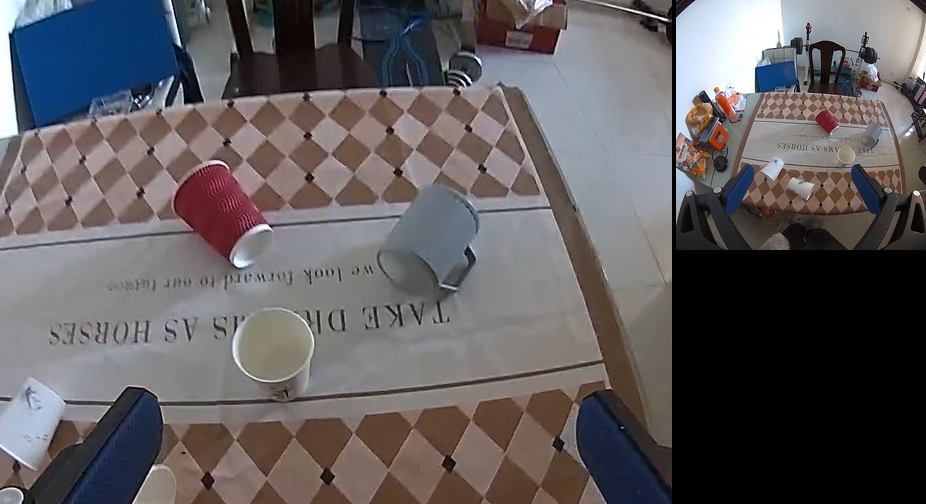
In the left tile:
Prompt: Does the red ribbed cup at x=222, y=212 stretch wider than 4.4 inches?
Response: No.

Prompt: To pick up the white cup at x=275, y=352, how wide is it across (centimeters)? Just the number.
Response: 7.9

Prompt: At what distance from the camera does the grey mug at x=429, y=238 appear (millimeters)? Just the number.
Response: 533

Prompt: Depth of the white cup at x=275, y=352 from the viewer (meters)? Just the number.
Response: 0.471

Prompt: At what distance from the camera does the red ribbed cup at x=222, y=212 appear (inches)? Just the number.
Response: 21.9

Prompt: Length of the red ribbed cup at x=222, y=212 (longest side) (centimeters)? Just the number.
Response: 12.8

